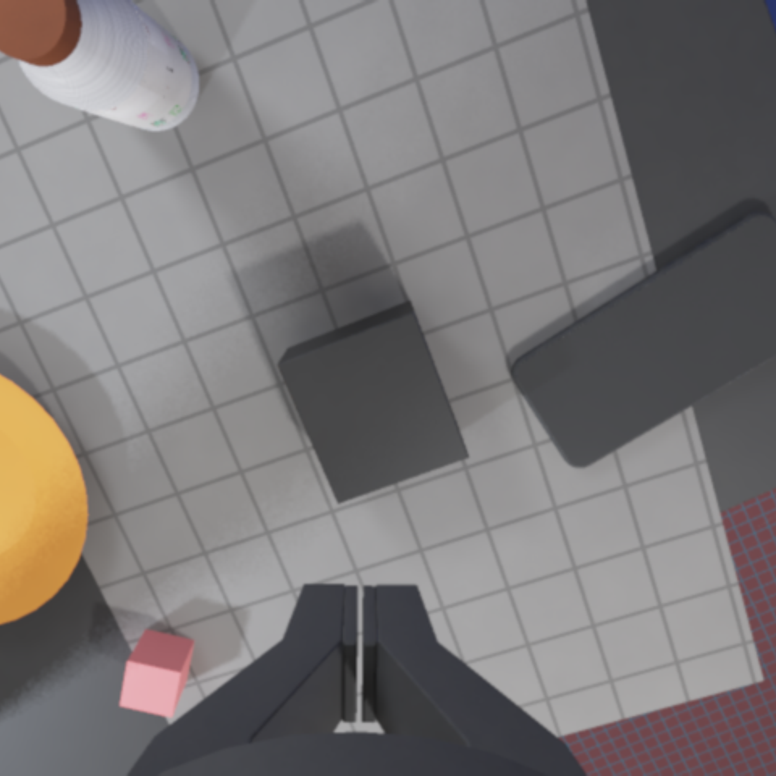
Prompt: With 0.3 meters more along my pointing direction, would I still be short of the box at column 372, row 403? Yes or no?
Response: no

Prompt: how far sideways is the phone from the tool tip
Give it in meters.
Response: right by 0.165 meters

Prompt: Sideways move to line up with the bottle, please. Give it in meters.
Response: left by 0.097 meters

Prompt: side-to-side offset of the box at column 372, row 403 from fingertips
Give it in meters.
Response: right by 0.005 meters

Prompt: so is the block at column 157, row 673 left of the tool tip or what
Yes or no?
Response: yes

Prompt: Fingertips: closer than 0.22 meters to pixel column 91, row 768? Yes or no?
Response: no

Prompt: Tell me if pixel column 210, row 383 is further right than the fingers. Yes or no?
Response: no

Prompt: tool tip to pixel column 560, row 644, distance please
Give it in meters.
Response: 0.354 meters

